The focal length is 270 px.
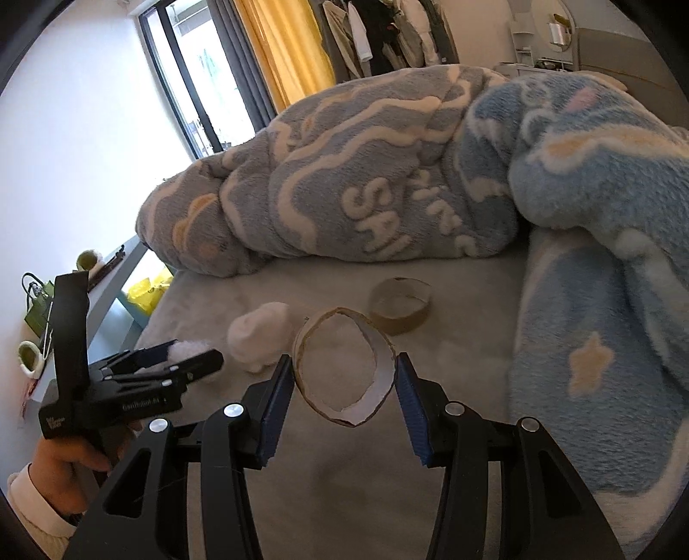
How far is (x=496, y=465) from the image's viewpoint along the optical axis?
0.366 feet

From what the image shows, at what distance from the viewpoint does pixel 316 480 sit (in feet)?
0.434

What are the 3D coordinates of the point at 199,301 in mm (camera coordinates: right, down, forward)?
(-189, 14, 310)

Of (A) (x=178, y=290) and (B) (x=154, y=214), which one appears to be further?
(A) (x=178, y=290)

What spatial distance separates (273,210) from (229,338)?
13.7cm

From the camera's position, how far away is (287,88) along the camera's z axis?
4.506 feet

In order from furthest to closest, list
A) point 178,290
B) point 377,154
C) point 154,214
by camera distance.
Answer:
point 178,290 → point 154,214 → point 377,154

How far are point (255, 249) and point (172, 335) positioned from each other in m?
0.150

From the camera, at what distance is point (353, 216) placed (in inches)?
9.63

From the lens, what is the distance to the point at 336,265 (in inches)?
11.56

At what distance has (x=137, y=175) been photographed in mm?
1200

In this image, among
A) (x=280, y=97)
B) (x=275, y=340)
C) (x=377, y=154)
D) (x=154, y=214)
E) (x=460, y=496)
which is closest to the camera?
(x=460, y=496)

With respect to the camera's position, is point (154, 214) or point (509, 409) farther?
point (154, 214)

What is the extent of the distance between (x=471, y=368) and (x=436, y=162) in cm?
22.8

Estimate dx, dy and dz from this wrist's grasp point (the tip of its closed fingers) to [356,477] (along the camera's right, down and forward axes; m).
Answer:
(0.007, 0.075, 0.001)

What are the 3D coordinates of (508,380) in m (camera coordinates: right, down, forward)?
(0.113, 0.061, 0.148)

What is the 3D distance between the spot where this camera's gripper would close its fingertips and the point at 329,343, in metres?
0.091

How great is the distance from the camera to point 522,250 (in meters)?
0.232

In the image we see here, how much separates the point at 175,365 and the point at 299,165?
0.227 m

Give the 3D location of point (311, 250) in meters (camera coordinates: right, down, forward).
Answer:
(-0.034, -0.042, 0.275)

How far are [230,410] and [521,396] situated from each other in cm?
15.5

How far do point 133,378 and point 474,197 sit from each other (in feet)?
1.060

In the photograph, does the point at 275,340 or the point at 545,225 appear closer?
the point at 545,225

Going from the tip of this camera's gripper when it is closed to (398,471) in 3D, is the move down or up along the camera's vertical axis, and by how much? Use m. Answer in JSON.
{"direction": "down", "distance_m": 0.070}

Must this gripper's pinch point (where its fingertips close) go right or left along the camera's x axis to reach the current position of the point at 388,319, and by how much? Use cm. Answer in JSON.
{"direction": "right", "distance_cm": 3.3}

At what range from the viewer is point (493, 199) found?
204 mm

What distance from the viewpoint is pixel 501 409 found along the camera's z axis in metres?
0.135
